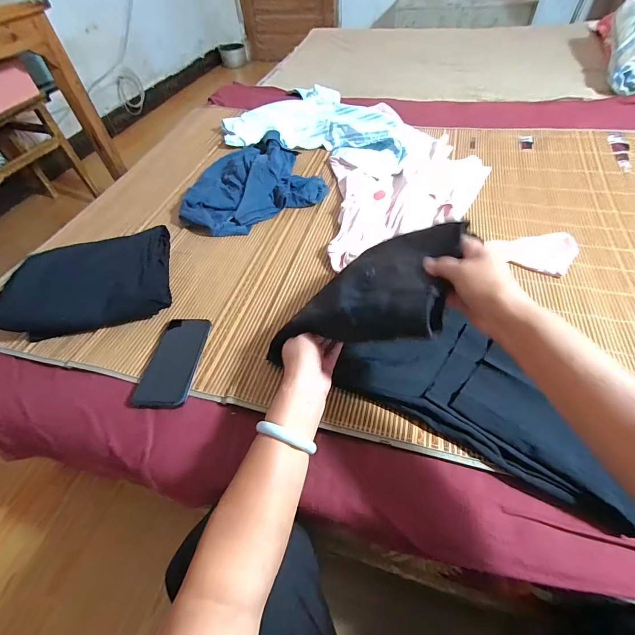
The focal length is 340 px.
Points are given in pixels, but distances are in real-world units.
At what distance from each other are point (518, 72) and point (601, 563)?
1.58m

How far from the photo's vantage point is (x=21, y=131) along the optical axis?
131.2 cm

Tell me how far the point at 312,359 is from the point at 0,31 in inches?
50.51

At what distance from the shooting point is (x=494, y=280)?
0.32 meters

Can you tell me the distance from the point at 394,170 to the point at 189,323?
2.105ft

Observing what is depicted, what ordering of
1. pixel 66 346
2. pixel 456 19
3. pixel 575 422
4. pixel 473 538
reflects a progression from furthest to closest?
pixel 456 19
pixel 66 346
pixel 473 538
pixel 575 422

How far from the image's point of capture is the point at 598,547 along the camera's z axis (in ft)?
1.24

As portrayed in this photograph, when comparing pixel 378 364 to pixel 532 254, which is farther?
pixel 532 254

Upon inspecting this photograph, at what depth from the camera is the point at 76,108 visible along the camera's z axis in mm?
1135

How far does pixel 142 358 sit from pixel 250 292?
212 mm

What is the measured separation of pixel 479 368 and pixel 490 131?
2.719 ft

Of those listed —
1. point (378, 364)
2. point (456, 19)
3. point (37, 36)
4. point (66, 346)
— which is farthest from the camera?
point (456, 19)

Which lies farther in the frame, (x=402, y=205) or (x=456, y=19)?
(x=456, y=19)

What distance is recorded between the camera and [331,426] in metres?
0.45

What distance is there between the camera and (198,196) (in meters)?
0.77

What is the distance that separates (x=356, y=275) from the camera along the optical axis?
0.47 metres

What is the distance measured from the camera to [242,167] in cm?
80.0

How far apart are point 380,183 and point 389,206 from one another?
9.4 cm

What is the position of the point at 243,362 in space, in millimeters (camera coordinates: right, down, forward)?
(-118, 72, 538)

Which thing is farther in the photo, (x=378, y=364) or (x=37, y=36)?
(x=37, y=36)

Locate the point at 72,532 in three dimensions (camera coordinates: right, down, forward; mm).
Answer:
(-568, 497, 792)

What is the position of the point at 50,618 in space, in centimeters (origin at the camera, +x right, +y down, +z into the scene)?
(-55.2, 62.0, 71.2)

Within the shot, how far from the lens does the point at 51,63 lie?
1028 mm
